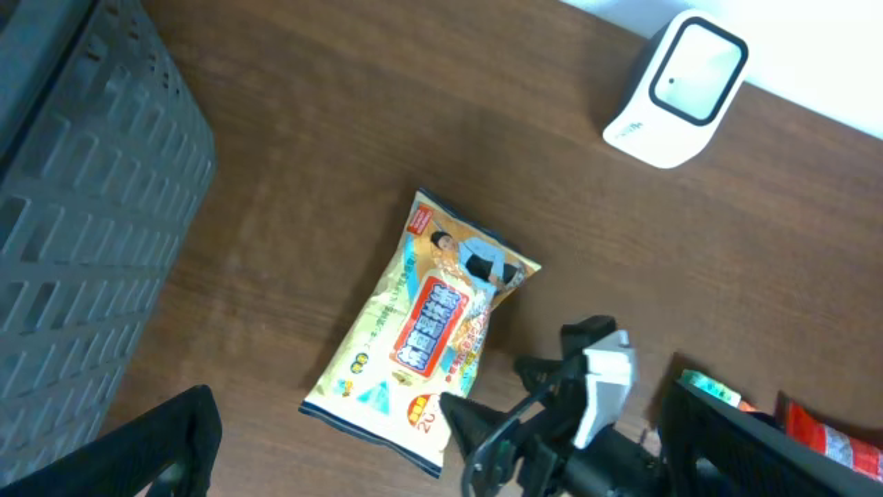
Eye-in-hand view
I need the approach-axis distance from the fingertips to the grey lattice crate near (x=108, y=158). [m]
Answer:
About 0.157m
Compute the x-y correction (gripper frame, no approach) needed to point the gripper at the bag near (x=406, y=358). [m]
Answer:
Left: 0.032m, then down: 0.190m
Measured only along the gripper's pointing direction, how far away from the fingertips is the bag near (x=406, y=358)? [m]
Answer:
About 0.245m
